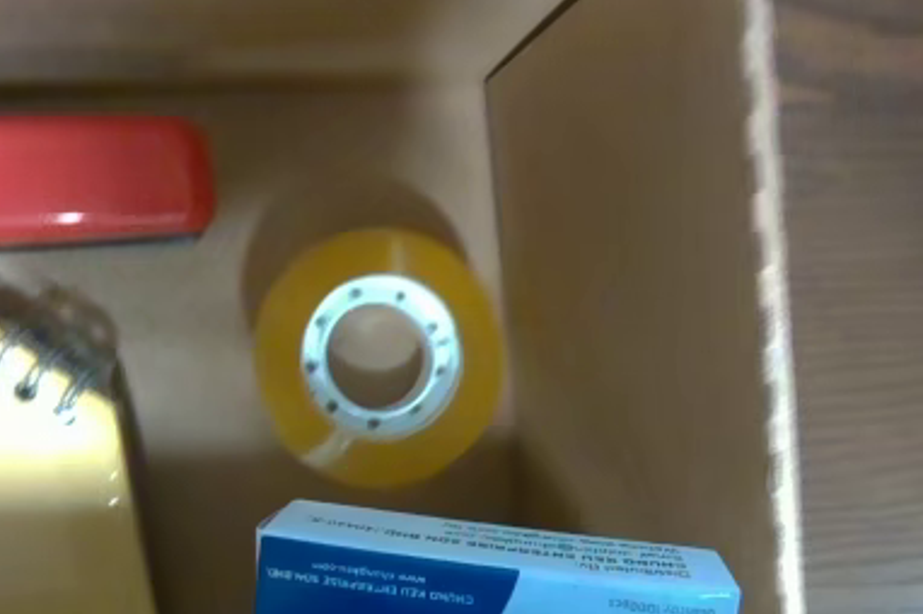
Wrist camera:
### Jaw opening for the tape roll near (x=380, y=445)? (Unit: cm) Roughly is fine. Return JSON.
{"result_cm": 5}

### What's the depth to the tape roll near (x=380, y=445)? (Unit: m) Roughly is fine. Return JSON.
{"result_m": 0.17}

